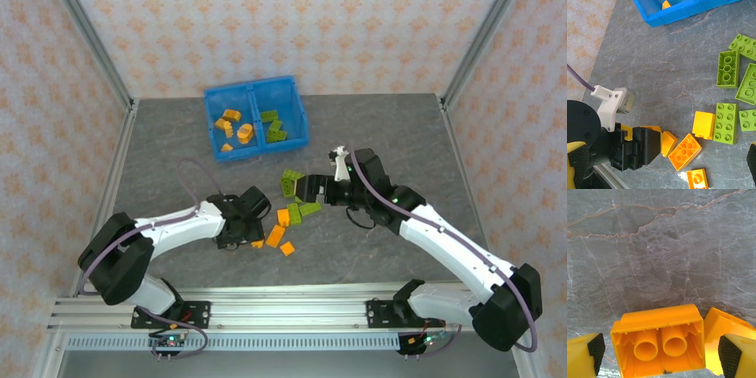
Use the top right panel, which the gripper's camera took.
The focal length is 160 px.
required lateral move for the green bricks @ (727, 69): right
offset from gripper axis to the orange bricks @ (688, 152) (millimeters; count right and up as positive): [37, -154]
the orange bricks @ (688, 152) forward distance from tips along the gripper's axis (millimeters): 138
